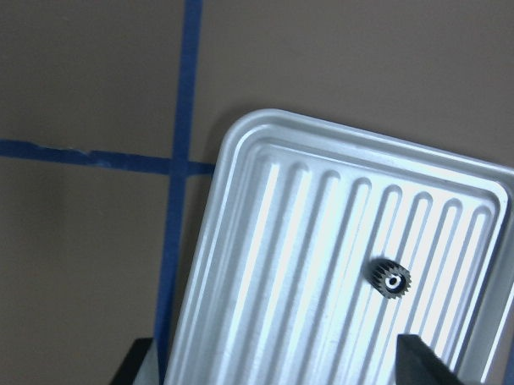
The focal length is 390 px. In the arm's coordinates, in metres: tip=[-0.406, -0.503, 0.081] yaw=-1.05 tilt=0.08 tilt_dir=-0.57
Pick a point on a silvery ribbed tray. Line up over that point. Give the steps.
Silvery ribbed tray: pixel (285, 325)
Going straight down, the gripper lands at: (254, 284)
Offset right in the picture ~ 0.020 m
Offset up in the picture ~ -0.028 m
Picture right, in the arm's axes = (cos(yaw), sin(yaw)) = (cos(-1.05), sin(-1.05)) = (0.498, -0.867)
Picture up, in the arm's axes = (-sin(yaw), cos(yaw)) = (0.867, 0.498)
Move = offset right * picture right + offset up * picture up = 0.020 * (0.498, -0.867) + (-0.028) * (0.867, 0.498) = (-0.014, -0.031) m
New position = tip + move = (-0.406, -0.503) + (-0.014, -0.031) = (-0.420, -0.534) m
Distance to move = sqrt((-0.014)**2 + (-0.031)**2) = 0.034 m
Lined up already (within 0.02 m)? 0.034 >= 0.02, so no
